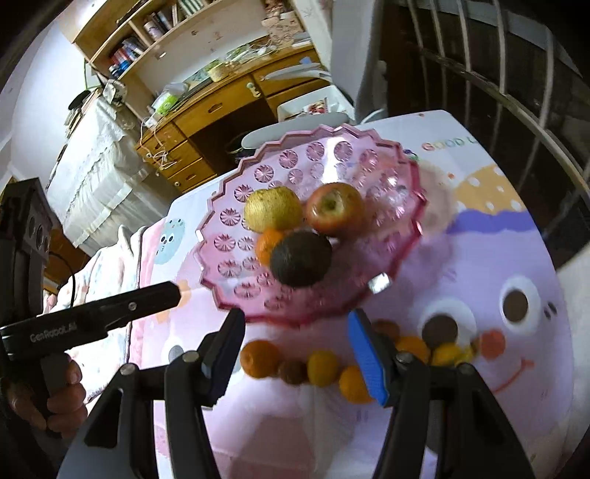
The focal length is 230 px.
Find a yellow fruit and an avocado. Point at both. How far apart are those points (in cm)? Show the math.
Yellow fruit: at (275, 208), depth: about 25.7 cm
Avocado: at (302, 258), depth: about 19.9 cm
Gap in the image plane: about 6.3 cm
Depth gap = 25.7 - 19.9 = 5.8 cm
Total distance = sqrt(gap in the image plane^2 + depth gap^2) = sqrt(6.3^2 + 5.8^2) = 8.6 cm
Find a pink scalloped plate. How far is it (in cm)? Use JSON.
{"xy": [304, 160], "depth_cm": 31.4}
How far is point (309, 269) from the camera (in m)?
0.20
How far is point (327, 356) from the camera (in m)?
0.20
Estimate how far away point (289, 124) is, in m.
0.42
